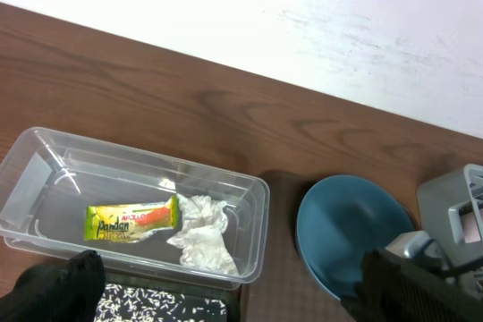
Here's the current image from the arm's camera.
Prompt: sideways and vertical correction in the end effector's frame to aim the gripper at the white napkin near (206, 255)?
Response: 3.3 cm to the left, then 21.7 cm down

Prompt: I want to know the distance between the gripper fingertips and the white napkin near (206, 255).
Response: approximately 31.7 cm

